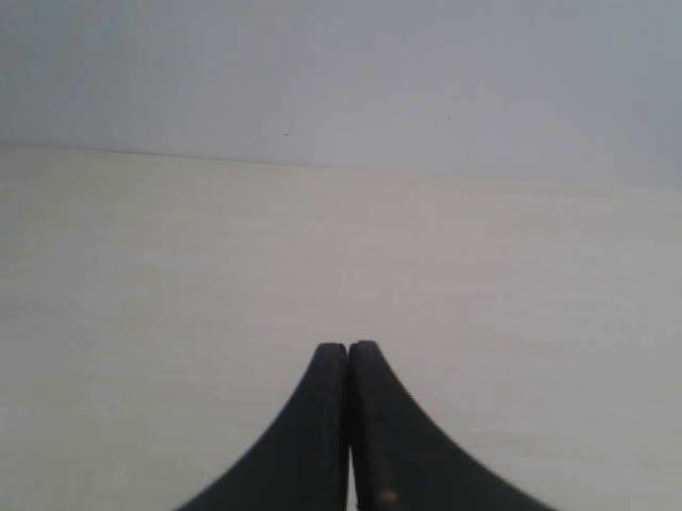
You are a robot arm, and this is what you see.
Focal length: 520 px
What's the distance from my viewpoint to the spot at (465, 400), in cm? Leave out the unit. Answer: 37.1
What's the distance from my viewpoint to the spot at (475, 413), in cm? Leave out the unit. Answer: 36.2
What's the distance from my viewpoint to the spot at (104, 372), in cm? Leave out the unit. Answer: 37.8
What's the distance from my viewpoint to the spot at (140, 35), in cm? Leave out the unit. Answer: 65.2
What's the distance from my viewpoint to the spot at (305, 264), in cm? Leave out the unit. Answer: 51.1
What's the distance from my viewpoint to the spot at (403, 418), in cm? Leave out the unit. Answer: 8.3
